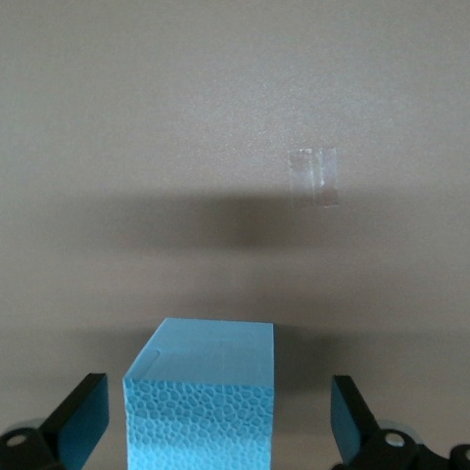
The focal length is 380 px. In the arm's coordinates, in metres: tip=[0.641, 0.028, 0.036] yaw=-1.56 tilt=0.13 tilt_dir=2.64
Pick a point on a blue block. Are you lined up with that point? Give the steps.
Blue block: pixel (201, 393)
Going straight down, the gripper lands at: (221, 382)
Error right in the image ≈ -0.008 m
Error up in the image ≈ -0.002 m
Image right, in the arm's axes = (cos(yaw), sin(yaw)) = (cos(-1.56), sin(-1.56)) = (0.011, -1.000)
Image up, in the arm's axes = (-sin(yaw), cos(yaw)) = (1.000, 0.011)
Move = error right · image right + error up · image up = -0.008 · (0.011, -1.000) + (-0.002) · (1.000, 0.011) = (-0.002, 0.008) m
Goal = tip + move = (0.641, 0.028) + (-0.002, 0.008) = (0.639, 0.036) m
Length of the move = √((-0.002)² + 0.008²) = 0.008 m
Lined up (within 0.02 m)? 0.008 < 0.02, so yes
